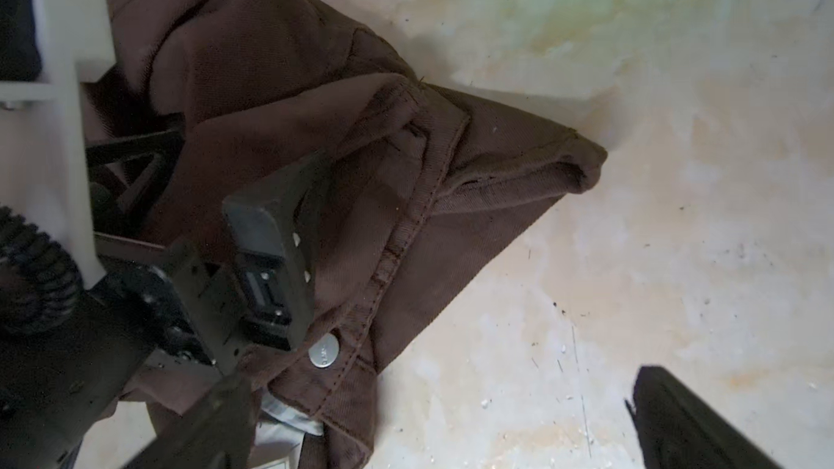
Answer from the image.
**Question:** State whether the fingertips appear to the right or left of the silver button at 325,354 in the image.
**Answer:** right

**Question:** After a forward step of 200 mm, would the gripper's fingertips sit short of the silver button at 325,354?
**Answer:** nope

